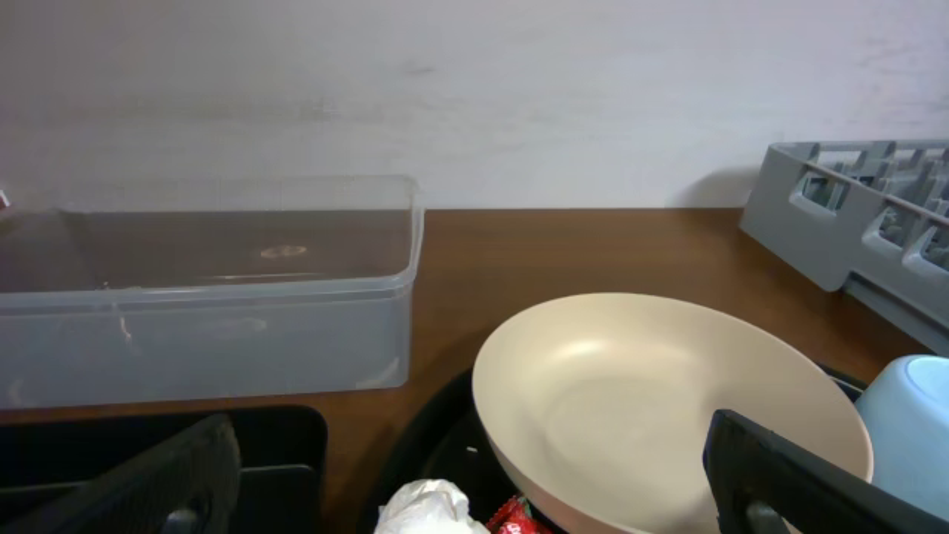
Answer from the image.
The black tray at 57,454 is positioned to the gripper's left.
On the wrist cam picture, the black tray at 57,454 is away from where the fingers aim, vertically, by 13.8 cm down.
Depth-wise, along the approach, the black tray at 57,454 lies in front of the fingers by 12.2 cm.
